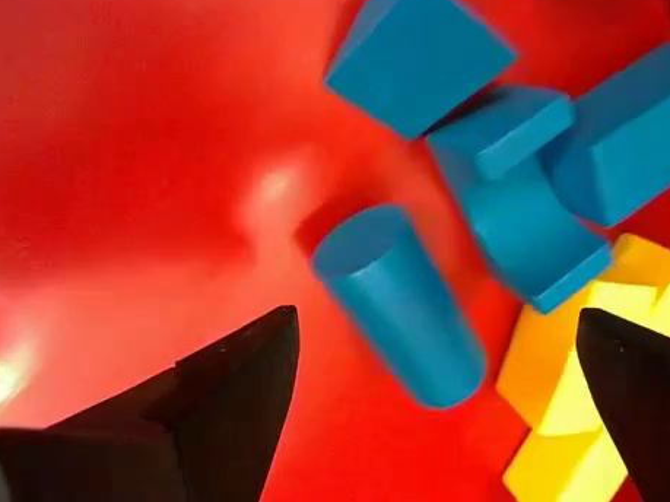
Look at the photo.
A vertical partition drawn in the image halfway between the plain blue block near [378, 275] and the yellow block near [565, 469] splits the picture in two. Which part holds the yellow block near [565, 469]: left or right? Answer: right
By the rule that equal-sized things look smaller with distance, which of two equal-sized objects at these positions would seem smallest, the yellow block near [565, 469] or the plain blue block near [378, 275]? Answer: the yellow block
In the camera's image, would moving the plain blue block near [378, 275] straight to the right head it toward the yellow block near [565, 469]? Answer: yes
